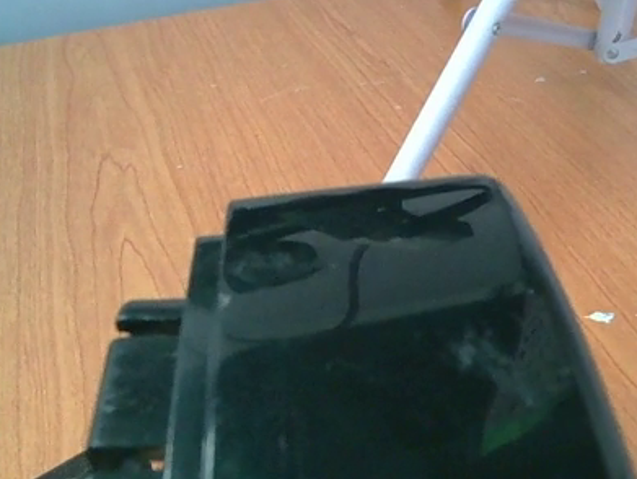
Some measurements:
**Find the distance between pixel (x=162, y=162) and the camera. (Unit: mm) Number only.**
406

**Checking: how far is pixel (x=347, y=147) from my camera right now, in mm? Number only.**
401

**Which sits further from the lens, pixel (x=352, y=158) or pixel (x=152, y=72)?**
pixel (x=152, y=72)

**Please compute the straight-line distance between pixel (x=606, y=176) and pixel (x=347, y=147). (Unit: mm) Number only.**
157

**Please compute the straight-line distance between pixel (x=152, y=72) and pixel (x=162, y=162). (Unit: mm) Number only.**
119

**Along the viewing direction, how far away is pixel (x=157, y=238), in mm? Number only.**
353

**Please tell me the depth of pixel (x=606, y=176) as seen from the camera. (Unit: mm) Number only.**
357

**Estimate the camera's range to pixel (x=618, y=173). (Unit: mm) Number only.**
359

